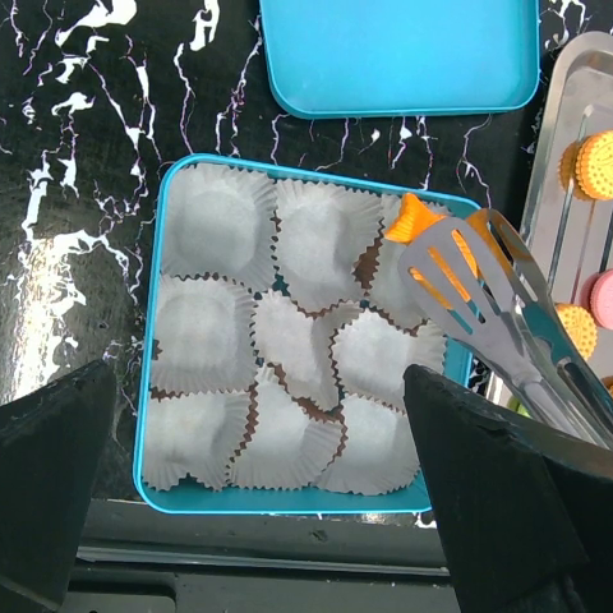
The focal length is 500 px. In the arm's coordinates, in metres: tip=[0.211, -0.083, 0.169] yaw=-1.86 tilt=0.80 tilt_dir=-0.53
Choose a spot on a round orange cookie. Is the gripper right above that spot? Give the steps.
Round orange cookie: at (608, 153)
Spot straight below the gripper: (208, 323)
Error right in the image ≈ 0.281 m
Error up in the image ≈ 0.113 m
Image right, in the arm's axes = (cos(yaw), sin(yaw)) = (cos(-1.86), sin(-1.86)) = (-0.285, -0.958)
Image up, in the arm's axes = (-sin(yaw), cos(yaw)) = (0.958, -0.285)
Move = error right × image right + error up × image up = 0.281 × (-0.285, -0.958) + 0.113 × (0.958, -0.285) = (0.028, -0.301) m
New position = tip + move = (0.211, -0.083) + (0.028, -0.301) = (0.239, -0.384) m
Distance to move = √(0.028² + (-0.301)²) = 0.302 m
Lined up (within 0.02 m)? 0.302 ≥ 0.02, so no
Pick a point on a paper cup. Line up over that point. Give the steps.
Paper cup: at (220, 226)
Spot straight below the gripper: (208, 323)
Error right in the image ≈ 0.009 m
Error up in the image ≈ 0.055 m
Image right, in the arm's axes = (cos(yaw), sin(yaw)) = (cos(-1.86), sin(-1.86)) = (-0.285, -0.958)
Image up, in the arm's axes = (-sin(yaw), cos(yaw)) = (0.958, -0.285)
Move = error right × image right + error up × image up = 0.009 × (-0.285, -0.958) + 0.055 × (0.958, -0.285) = (0.050, -0.024) m
New position = tip + move = (0.211, -0.083) + (0.050, -0.024) = (0.261, -0.107) m
Distance to move = √(0.050² + (-0.024)²) = 0.055 m
Already lined up (within 0.02 m)? 0.055 ≥ 0.02, so no
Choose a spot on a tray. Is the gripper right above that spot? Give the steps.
Tray: at (612, 83)
Spot straight below the gripper: (208, 323)
Error right in the image ≈ 0.292 m
Error up in the image ≈ 0.165 m
Image right, in the arm's axes = (cos(yaw), sin(yaw)) = (cos(-1.86), sin(-1.86)) = (-0.285, -0.958)
Image up, in the arm's axes = (-sin(yaw), cos(yaw)) = (0.958, -0.285)
Move = error right × image right + error up × image up = 0.292 × (-0.285, -0.958) + 0.165 × (0.958, -0.285) = (0.075, -0.327) m
New position = tip + move = (0.211, -0.083) + (0.075, -0.327) = (0.286, -0.410) m
Distance to move = √(0.075² + (-0.327)²) = 0.335 m
Lined up (within 0.02 m)? 0.335 ≥ 0.02, so no
